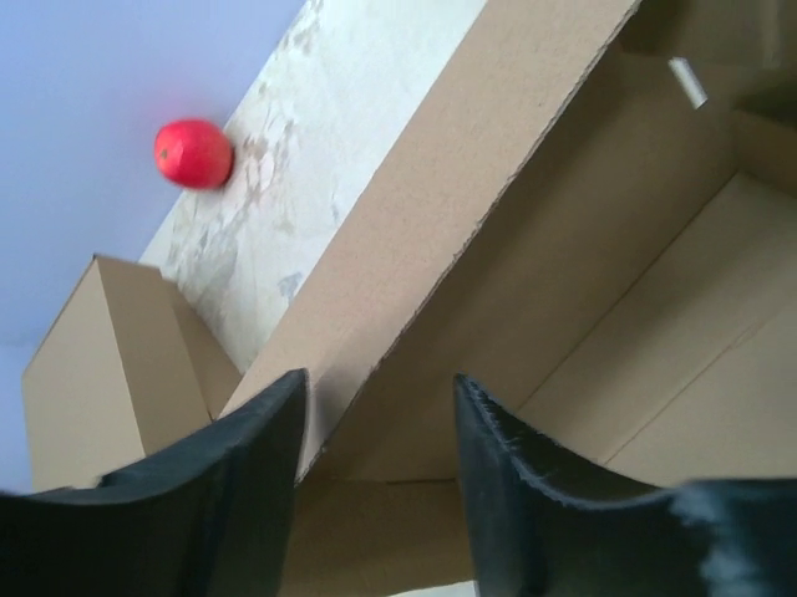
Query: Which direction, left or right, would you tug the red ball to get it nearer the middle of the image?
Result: right
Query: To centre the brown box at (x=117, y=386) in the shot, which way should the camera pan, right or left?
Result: left
